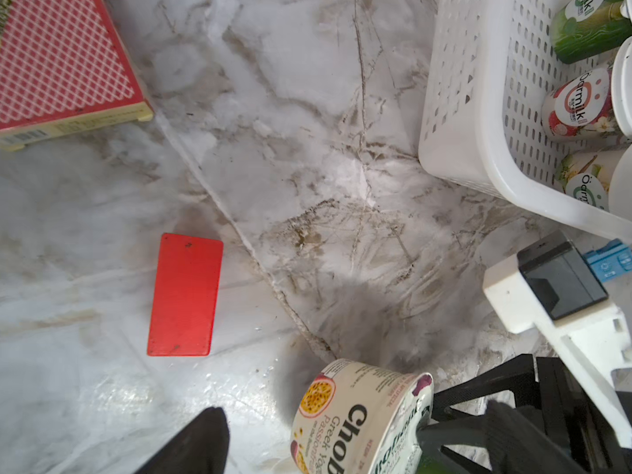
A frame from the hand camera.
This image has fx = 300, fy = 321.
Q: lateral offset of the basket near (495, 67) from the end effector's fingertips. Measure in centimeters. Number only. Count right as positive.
5.9
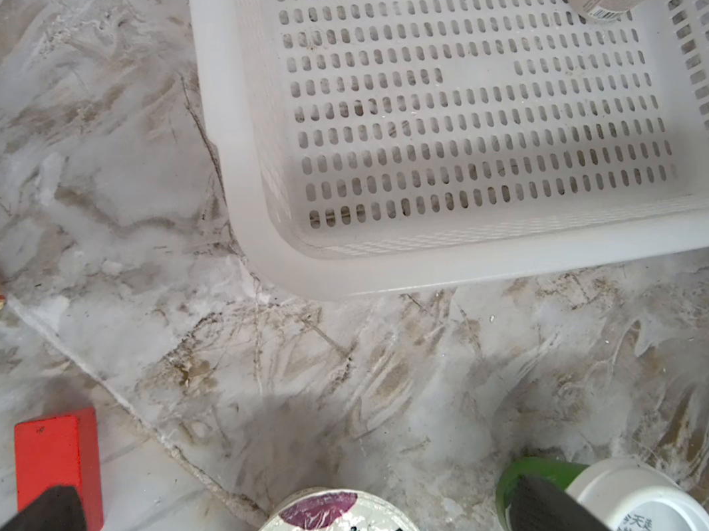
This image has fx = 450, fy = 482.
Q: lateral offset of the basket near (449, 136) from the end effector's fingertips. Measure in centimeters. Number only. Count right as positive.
9.4
